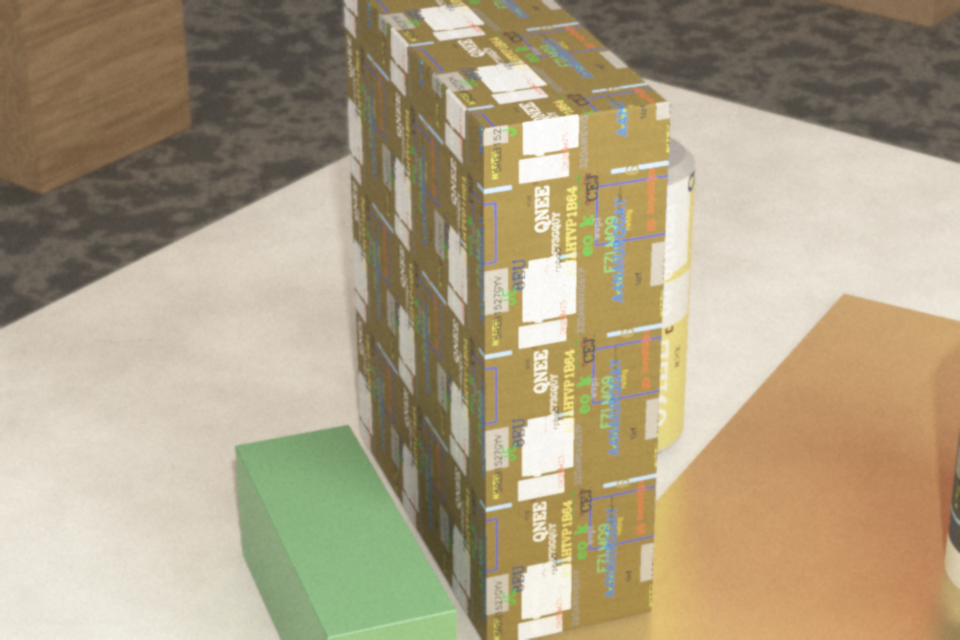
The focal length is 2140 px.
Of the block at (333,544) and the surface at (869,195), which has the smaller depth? The block at (333,544).
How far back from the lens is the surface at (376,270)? About 0.857 m.
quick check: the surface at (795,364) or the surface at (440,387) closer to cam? The surface at (440,387).
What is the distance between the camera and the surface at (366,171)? About 0.846 m.
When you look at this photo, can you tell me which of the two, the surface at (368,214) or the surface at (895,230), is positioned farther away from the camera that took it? The surface at (895,230).
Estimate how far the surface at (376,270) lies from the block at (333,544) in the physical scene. About 0.136 m.
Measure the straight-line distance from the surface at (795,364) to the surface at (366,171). About 0.246 m.
